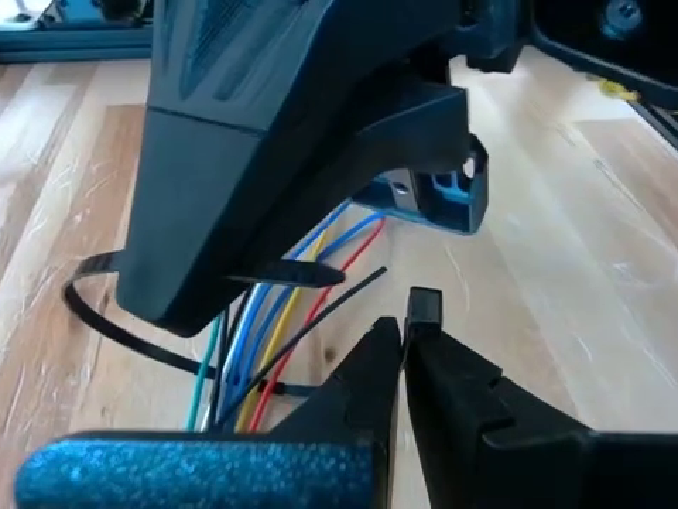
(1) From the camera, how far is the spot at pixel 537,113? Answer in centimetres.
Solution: Around 29.8 cm.
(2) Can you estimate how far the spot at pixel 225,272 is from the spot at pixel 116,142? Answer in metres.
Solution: Somewhere around 0.229 m.
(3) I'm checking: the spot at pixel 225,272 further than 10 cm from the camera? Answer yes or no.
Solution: no
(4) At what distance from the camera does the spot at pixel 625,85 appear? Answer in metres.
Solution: It's about 0.102 m away.
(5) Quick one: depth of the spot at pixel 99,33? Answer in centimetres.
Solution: The depth is 32.3 cm.
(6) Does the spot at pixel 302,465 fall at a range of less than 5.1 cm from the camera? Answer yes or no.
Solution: yes
